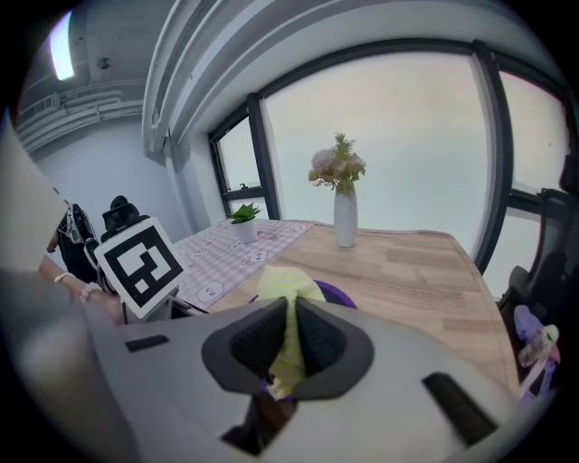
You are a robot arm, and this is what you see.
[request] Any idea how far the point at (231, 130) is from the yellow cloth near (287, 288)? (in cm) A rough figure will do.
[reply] roughly 184 cm
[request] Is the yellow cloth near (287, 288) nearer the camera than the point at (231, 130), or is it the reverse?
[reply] the yellow cloth near (287, 288)
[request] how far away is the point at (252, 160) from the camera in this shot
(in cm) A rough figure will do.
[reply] roughly 130 cm
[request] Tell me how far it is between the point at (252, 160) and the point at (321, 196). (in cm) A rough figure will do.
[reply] roughly 84 cm
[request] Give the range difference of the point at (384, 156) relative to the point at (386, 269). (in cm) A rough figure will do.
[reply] roughly 37 cm
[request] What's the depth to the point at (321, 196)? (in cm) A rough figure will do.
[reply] roughly 105 cm
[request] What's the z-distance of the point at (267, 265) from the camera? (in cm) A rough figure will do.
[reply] roughly 40 cm
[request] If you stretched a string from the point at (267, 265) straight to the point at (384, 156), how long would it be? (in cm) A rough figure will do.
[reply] roughly 88 cm
